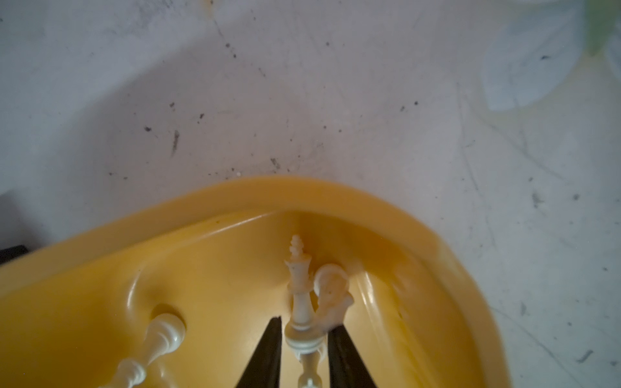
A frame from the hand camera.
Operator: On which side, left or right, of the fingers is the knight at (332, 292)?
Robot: right
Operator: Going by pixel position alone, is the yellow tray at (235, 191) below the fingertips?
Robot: no
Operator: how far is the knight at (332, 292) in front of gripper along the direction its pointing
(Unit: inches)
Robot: 0.2
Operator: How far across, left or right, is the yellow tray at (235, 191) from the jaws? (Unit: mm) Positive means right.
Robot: -12
